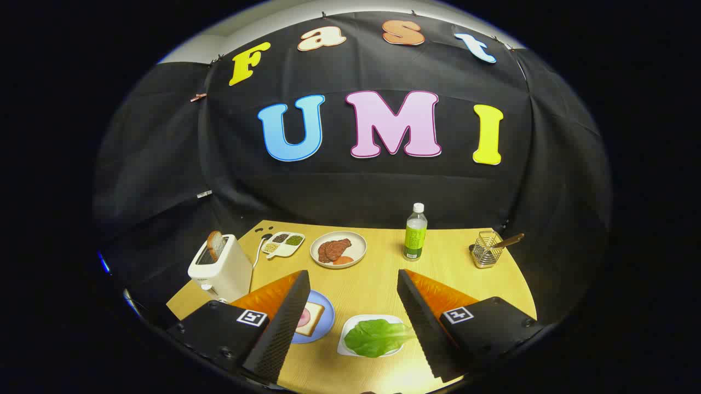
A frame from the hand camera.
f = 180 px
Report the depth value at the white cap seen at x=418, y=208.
473 mm
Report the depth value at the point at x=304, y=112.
641 mm
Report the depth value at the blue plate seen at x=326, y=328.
316 mm
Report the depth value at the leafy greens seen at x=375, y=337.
286 mm
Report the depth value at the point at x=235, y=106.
669 mm
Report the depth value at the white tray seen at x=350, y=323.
335 mm
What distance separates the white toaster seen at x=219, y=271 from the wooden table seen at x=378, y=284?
425 mm
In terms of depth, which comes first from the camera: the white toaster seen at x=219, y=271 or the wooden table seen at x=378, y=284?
The white toaster
